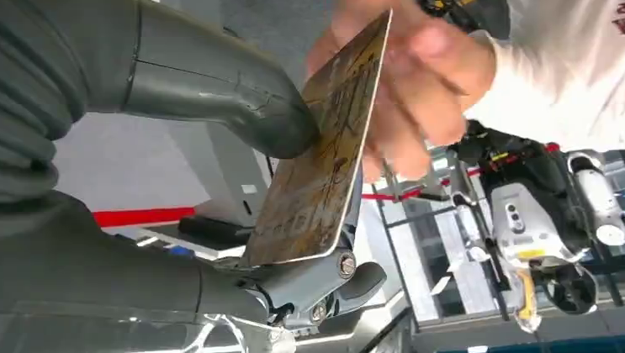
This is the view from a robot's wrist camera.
What is the Euclidean distance between pixel (538, 271) and pixel (505, 143) in metres?
around 0.59 m
What is the Euclidean distance between pixel (574, 239) and pixel (534, 254) in metres?
around 0.15 m
What is the Euclidean distance between pixel (569, 183) and pixel (462, 172) in metres?
around 0.49 m
From this vantage point, how far off is pixel (574, 239) in metres?
around 1.43 m
What depth would a depth sensor at the camera report for pixel (534, 254) in metres?
around 1.49 m
Estimate depth: pixel (569, 183). Measure in metres.
around 1.55 m
I'm checking: pixel (579, 295) further than 0.66 m from the camera? Write 1 for yes and 0 for no.
1
